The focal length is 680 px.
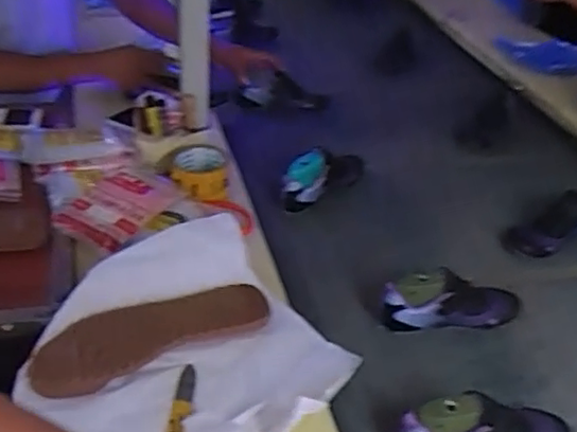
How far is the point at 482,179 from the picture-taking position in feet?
4.260

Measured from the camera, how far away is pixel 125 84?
4.223ft

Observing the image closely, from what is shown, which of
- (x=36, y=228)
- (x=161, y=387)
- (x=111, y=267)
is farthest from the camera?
(x=36, y=228)

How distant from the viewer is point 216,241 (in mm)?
862

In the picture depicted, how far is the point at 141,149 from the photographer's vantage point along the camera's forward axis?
1081 millimetres

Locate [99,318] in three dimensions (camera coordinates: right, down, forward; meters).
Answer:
(-0.223, 0.120, 0.800)

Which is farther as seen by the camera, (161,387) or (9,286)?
(9,286)

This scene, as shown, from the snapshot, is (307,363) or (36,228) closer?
(307,363)

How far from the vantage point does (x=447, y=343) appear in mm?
930

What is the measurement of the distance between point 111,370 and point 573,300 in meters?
0.695

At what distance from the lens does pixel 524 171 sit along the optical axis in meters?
1.312

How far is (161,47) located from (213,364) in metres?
0.884

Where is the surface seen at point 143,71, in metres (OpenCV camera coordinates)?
(-0.270, -0.270, 1.267)

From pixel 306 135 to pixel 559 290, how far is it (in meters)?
0.555

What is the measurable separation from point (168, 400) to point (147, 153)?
18.16 inches

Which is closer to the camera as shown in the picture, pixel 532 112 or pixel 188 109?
pixel 188 109

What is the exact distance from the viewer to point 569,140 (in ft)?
4.603

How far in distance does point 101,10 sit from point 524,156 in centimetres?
101.7

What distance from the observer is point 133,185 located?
1008 mm

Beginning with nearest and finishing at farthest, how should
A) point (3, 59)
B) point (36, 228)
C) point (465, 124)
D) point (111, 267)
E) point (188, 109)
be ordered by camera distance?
1. point (111, 267)
2. point (36, 228)
3. point (188, 109)
4. point (3, 59)
5. point (465, 124)

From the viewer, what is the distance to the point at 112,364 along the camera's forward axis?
2.419ft

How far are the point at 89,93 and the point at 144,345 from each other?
0.715 metres

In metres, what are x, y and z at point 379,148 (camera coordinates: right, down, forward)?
(0.181, -0.135, 1.353)
